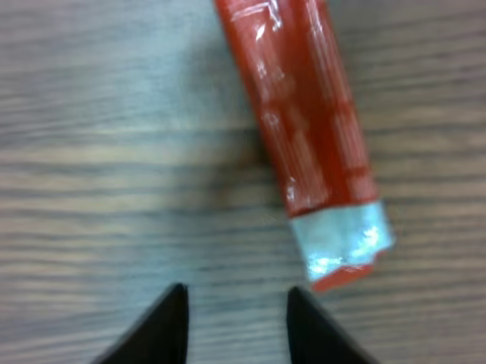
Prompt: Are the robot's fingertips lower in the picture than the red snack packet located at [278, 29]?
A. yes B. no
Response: A

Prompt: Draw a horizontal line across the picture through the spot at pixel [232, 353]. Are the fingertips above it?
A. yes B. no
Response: A

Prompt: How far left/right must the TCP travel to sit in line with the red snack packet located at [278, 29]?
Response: 1.1 centimeters to the right

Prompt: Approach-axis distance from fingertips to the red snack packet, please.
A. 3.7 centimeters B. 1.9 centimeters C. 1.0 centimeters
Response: A

